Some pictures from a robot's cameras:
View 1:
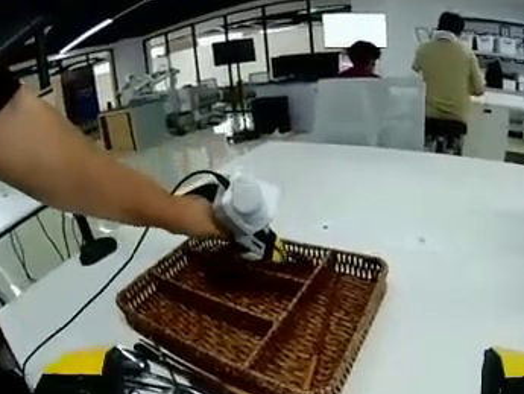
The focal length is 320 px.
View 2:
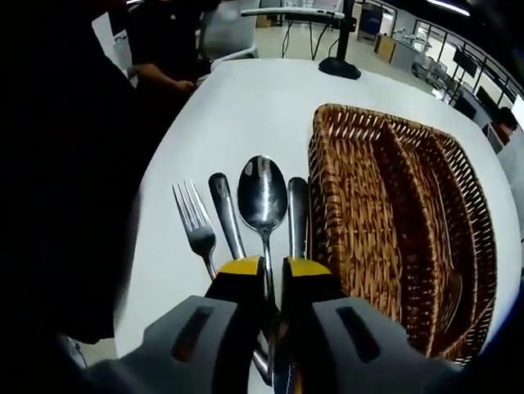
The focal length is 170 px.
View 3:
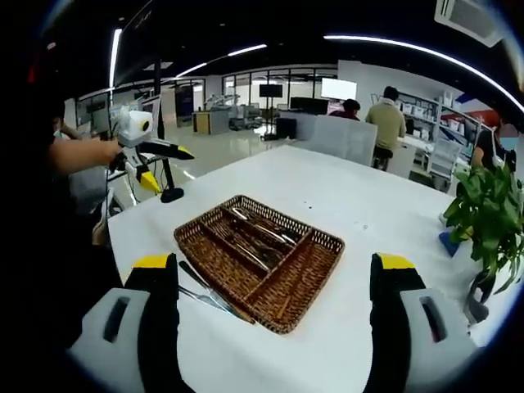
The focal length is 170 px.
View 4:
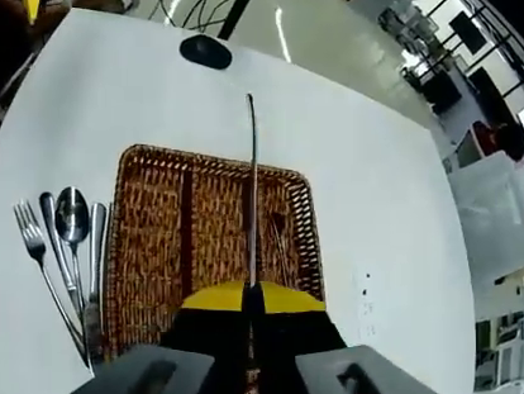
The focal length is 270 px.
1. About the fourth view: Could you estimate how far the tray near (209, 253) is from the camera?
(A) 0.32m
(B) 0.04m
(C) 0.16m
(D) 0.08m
A
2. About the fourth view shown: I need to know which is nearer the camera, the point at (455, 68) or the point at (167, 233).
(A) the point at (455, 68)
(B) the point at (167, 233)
B
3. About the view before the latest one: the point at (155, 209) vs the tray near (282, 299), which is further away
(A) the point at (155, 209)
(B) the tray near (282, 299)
A
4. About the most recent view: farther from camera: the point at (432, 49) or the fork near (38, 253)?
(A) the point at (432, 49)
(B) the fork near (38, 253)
A
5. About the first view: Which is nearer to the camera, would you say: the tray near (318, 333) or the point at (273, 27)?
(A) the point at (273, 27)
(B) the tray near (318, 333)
B
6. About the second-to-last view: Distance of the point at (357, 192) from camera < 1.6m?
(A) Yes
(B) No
A
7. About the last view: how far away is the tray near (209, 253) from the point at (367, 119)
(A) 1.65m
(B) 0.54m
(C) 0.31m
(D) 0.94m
B
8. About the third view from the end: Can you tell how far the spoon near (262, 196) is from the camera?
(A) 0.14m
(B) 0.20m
A
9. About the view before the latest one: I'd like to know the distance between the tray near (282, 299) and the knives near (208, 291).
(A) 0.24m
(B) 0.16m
B
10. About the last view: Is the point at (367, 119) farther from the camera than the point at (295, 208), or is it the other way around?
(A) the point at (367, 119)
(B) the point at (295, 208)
A
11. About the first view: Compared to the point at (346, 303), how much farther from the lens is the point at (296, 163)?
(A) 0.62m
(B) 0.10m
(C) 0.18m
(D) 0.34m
A
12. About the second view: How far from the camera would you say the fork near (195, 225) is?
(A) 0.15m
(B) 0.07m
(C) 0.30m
A
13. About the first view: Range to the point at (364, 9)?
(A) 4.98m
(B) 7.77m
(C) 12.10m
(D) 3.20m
A
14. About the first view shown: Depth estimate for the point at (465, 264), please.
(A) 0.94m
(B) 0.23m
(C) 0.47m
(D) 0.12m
C
